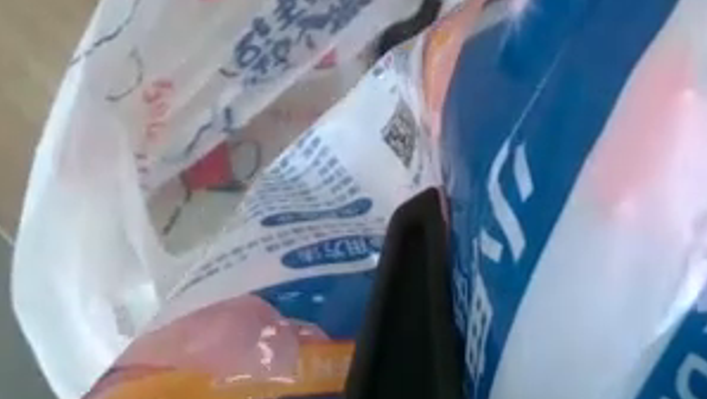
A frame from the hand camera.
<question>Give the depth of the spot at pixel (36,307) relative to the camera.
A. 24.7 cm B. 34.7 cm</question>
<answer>B. 34.7 cm</answer>
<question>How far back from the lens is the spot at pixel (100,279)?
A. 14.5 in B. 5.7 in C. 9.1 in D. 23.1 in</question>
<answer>A. 14.5 in</answer>
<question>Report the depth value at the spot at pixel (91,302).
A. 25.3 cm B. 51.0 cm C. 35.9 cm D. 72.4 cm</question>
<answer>C. 35.9 cm</answer>
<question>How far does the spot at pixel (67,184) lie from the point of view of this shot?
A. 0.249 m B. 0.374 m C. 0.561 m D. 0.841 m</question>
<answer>B. 0.374 m</answer>
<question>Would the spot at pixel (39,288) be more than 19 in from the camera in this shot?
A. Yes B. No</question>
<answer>B. No</answer>
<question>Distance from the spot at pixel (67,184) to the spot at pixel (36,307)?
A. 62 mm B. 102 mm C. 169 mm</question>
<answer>A. 62 mm</answer>
